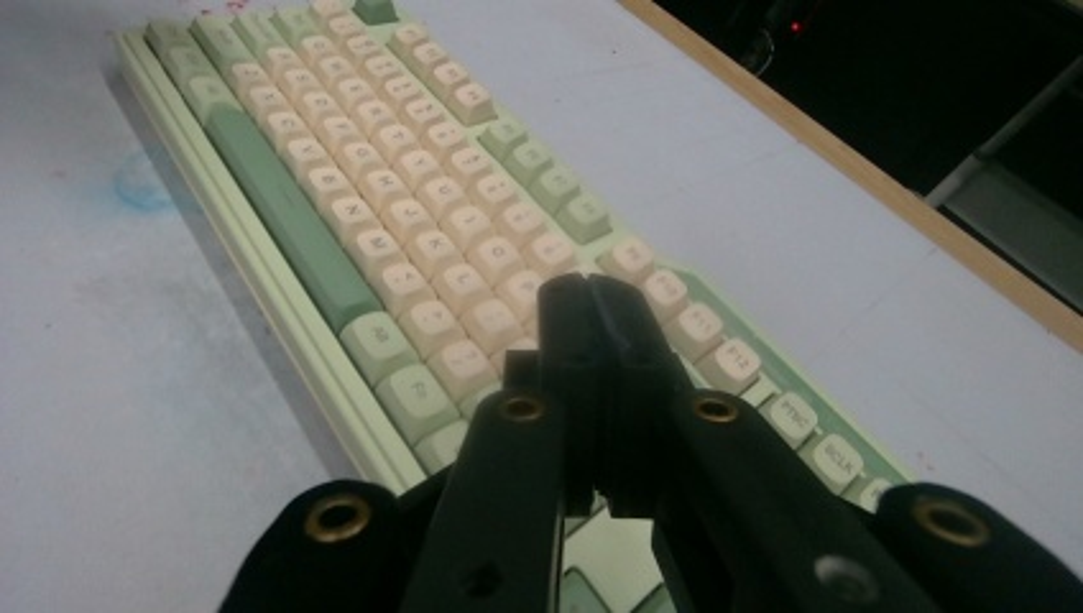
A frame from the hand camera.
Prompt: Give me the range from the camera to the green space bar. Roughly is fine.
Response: I'd estimate 7 inches.

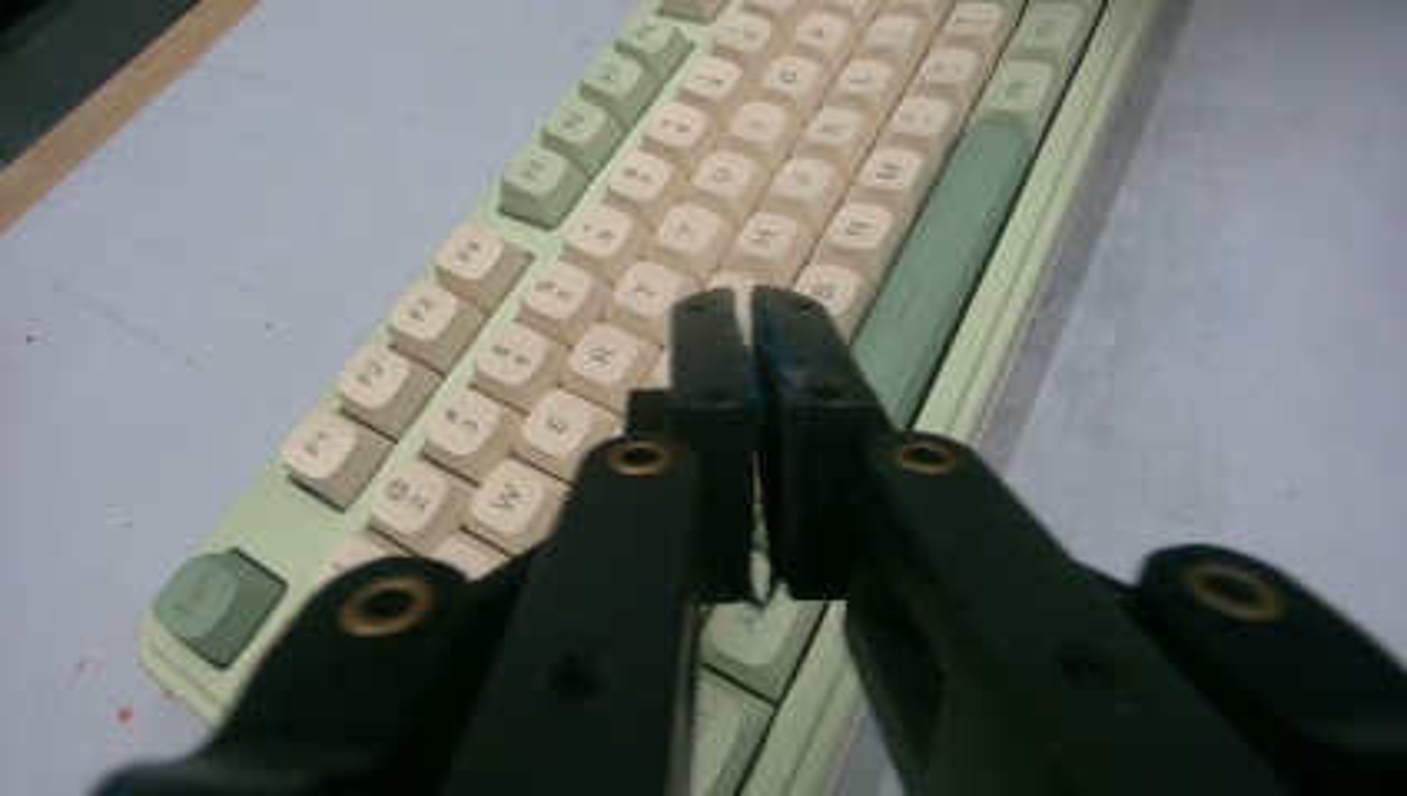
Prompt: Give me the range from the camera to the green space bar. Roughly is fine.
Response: I'd estimate 6 inches.

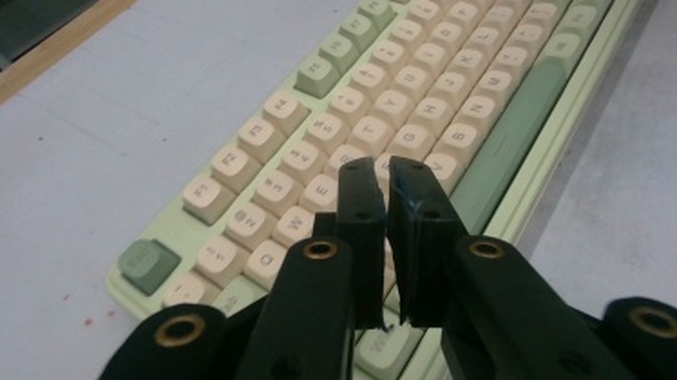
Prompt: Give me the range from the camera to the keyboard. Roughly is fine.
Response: I'd estimate 7 inches.

